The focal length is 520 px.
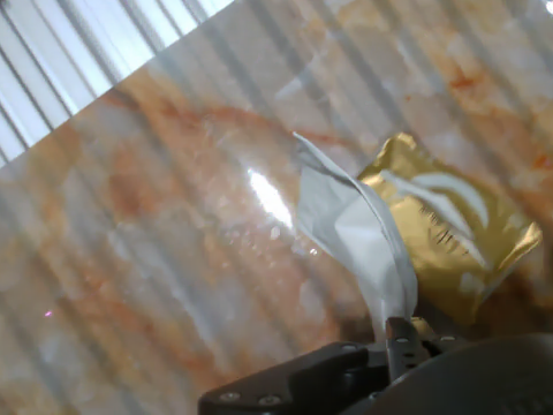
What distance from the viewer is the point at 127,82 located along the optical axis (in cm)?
45.4

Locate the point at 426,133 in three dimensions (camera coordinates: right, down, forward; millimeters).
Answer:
(126, -63, 430)

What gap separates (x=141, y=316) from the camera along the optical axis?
44.1 centimetres

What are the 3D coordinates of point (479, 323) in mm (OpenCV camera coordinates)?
(167, 95, 417)

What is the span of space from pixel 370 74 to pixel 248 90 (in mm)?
104

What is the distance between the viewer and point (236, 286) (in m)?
0.436

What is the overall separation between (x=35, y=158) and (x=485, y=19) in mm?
397

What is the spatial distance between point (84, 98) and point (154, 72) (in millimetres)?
63

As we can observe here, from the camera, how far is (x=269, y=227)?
1.432 feet

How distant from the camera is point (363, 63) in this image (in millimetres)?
438

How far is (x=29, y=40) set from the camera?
1.526 feet

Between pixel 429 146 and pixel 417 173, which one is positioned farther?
pixel 429 146

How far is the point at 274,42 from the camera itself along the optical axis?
0.446 meters

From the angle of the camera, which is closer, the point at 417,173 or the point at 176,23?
the point at 417,173

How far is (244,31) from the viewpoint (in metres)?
0.448

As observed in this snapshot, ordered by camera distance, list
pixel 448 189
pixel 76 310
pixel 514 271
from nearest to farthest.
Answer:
pixel 448 189, pixel 514 271, pixel 76 310

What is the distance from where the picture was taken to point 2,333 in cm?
45.0

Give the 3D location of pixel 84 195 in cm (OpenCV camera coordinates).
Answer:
(-15.9, -1.0, 45.2)

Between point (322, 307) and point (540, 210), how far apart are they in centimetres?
19.9

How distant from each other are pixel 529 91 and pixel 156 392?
39.7 cm

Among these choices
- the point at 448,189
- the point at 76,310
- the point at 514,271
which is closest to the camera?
the point at 448,189

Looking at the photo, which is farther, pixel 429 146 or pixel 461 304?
pixel 429 146

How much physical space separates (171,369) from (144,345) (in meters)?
0.029
